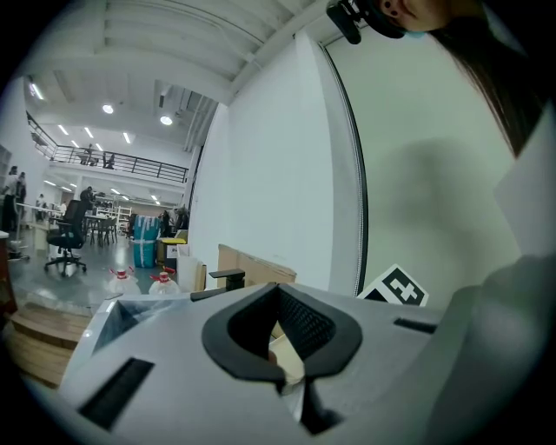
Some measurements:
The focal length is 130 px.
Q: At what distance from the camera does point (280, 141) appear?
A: That's 45.1 centimeters.
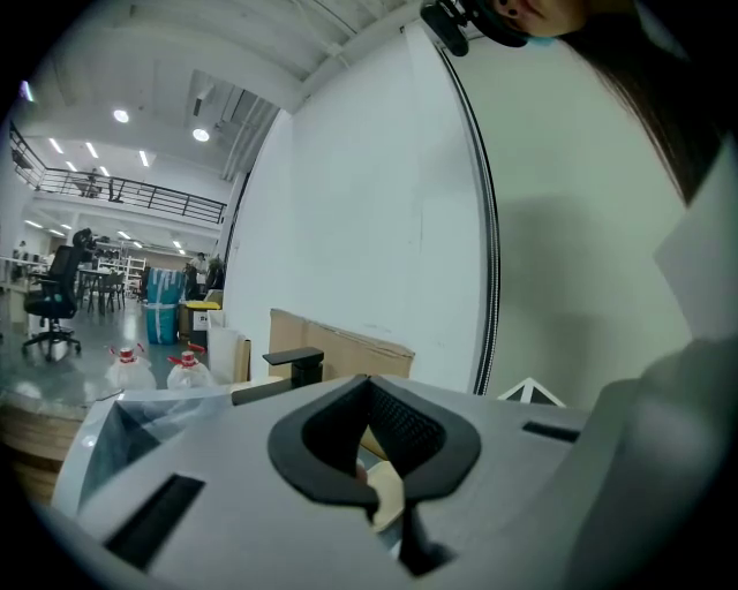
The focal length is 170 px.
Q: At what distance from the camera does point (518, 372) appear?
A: That's 31.4 centimeters.
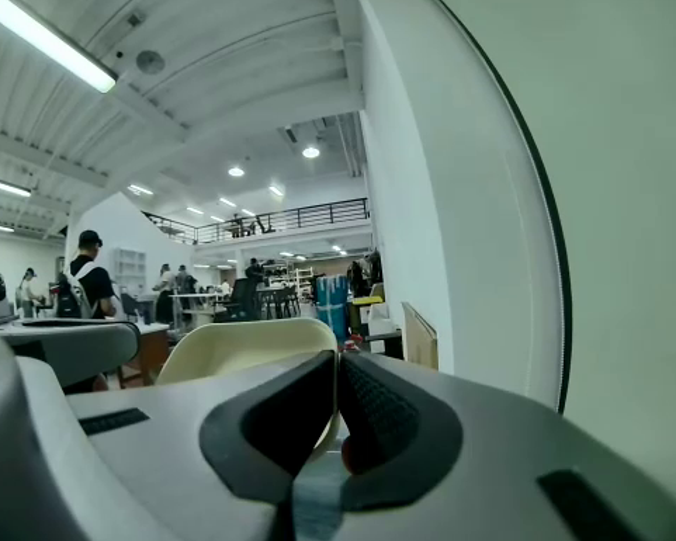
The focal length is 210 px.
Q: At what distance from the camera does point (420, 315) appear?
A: That's 66.3 centimeters.
